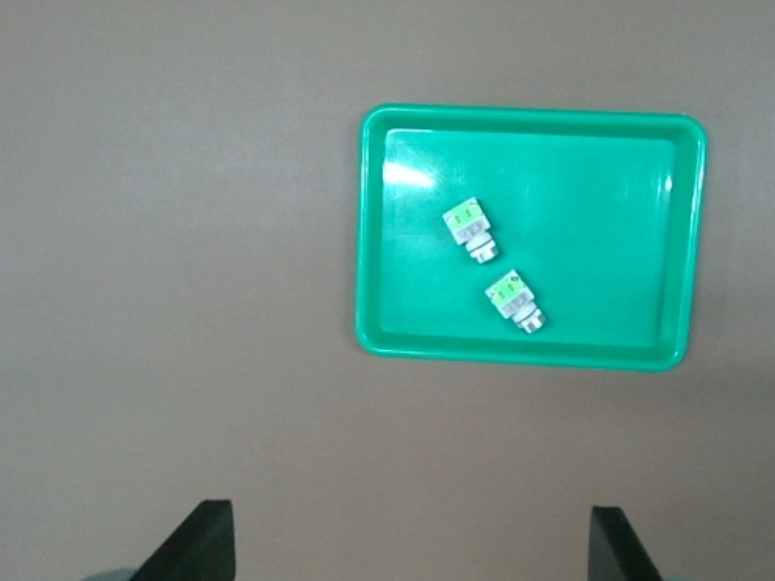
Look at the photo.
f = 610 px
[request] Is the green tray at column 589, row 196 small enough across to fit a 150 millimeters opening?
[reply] Nope.
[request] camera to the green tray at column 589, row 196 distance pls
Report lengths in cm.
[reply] 61.6
